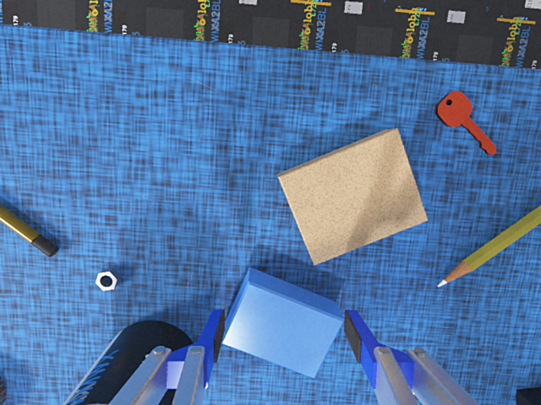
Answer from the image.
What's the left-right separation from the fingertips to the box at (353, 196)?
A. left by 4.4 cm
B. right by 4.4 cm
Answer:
B. right by 4.4 cm
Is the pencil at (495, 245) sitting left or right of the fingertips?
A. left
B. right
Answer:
B. right
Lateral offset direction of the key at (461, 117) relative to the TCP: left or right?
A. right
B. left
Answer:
A. right
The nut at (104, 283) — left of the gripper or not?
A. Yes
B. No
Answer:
A. Yes
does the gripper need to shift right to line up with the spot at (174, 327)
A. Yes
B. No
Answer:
B. No
